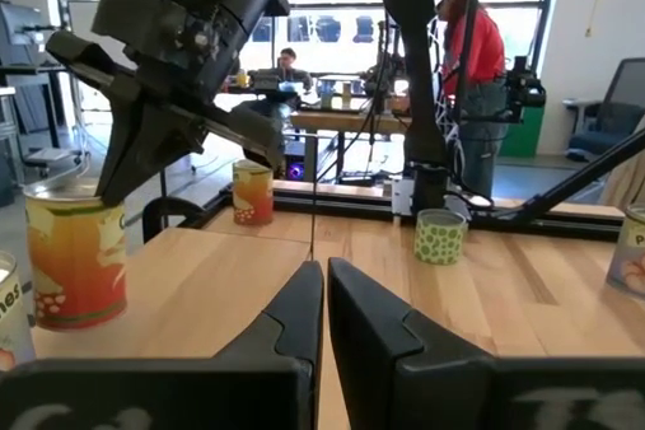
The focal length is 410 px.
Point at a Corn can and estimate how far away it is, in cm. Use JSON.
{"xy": [252, 192], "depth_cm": 65.7}
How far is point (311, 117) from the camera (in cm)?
207.0
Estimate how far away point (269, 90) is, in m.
3.480
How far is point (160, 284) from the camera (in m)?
0.416
